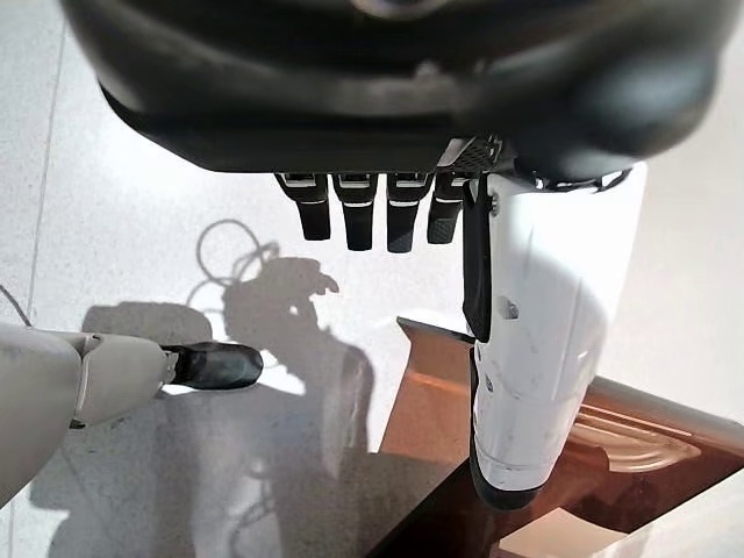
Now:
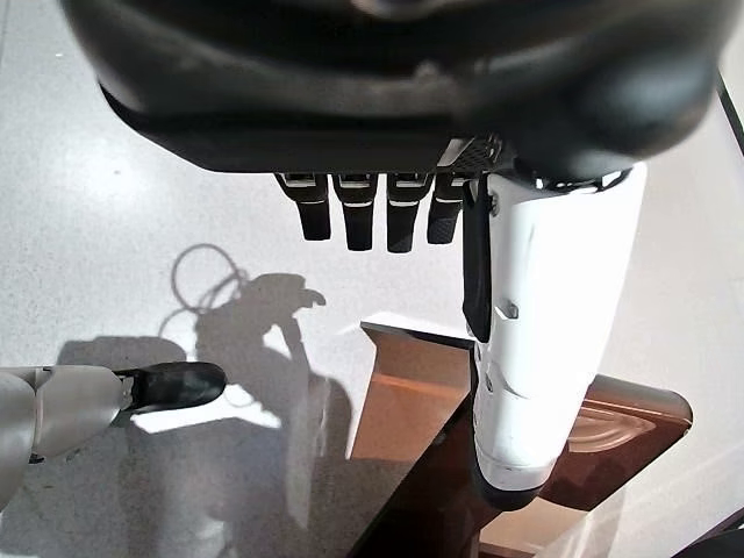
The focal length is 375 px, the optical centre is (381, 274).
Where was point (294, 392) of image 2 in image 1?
[328, 381]
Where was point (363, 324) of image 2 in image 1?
[399, 320]
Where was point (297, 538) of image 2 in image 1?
[322, 525]
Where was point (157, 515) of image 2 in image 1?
[191, 488]
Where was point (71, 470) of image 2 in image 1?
[114, 437]
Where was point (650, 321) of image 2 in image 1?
[697, 339]
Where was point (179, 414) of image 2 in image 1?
[217, 393]
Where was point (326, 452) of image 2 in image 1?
[355, 444]
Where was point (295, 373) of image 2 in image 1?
[329, 362]
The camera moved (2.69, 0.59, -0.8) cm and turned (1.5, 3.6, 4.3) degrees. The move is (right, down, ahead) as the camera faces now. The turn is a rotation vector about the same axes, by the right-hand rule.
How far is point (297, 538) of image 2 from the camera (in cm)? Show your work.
Match in image 1: (322, 525)
Lens distortion: small
Corrected for the turn = (322, 525) rotated by (-1.5, -3.6, -4.3) degrees = (316, 547)
Parallax in x = 316 - 297 = 19 px
Pixels from centre = 316 - 381 = -65 px
Depth = (focal length * move right - pixels from centre * move ahead) / parallax = (375 * 2.69 - (-65) * (-0.8)) / 19 = (1008.75 - 52) / 19 = 956.75 / 19 = 50.4 cm
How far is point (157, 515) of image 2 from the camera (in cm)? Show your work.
Match in image 1: (191, 488)
Lens distortion: small
Corrected for the turn = (191, 488) rotated by (-1.5, -3.6, -4.3) degrees = (175, 524)
Parallax in x = 175 - 157 = 18 px
Pixels from centre = 175 - 381 = -206 px
Depth = (focal length * move right - pixels from centre * move ahead) / parallax = (375 * 2.69 - (-206) * (-0.8)) / 18 = (1008.75 - 164.8) / 18 = 843.95 / 18 = 46.9 cm
